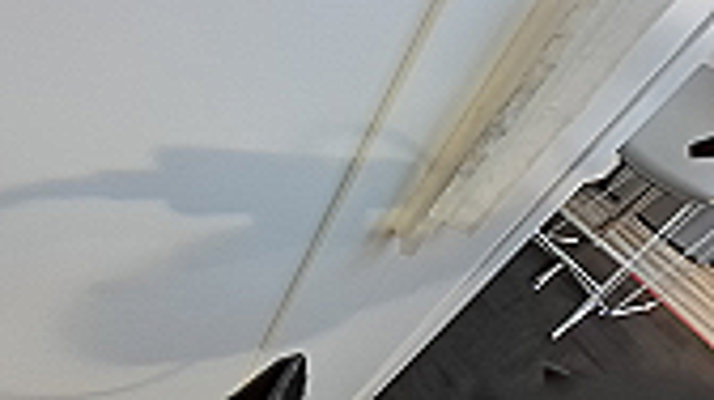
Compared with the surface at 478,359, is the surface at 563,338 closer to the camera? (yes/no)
No.
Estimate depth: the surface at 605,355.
It's 168 cm away.
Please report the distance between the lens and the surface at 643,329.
The surface at 643,329 sits about 193 cm away.
